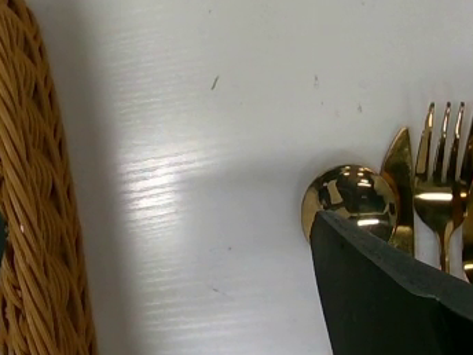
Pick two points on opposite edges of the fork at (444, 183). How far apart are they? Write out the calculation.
True size ≈ 2.2 cm
Edge pixels: (414, 175), (467, 189)
Size in the image = sqrt((467 - 414)^2 + (189 - 175)^2) = 55 px
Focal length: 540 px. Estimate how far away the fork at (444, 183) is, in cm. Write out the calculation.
Depth = focal length * true size / size in the image = 540 * 2.2 / 55 = 21.6 cm
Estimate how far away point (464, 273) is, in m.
0.231
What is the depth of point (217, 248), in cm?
25.5
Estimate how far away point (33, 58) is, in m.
0.259
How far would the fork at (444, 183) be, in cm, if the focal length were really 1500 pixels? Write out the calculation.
Depth = focal length * true size / size in the image = 1500 * 2.2 / 55 = 60.0 cm
